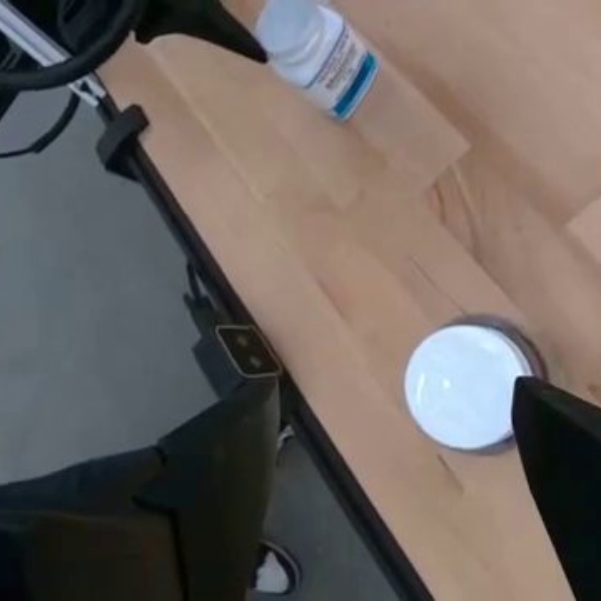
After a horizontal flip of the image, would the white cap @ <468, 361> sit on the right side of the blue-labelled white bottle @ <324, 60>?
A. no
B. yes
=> A. no
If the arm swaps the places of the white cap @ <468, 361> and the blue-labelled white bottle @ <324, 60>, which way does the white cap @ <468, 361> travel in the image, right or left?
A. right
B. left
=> B. left
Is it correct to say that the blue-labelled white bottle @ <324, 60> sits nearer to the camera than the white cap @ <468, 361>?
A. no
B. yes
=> A. no
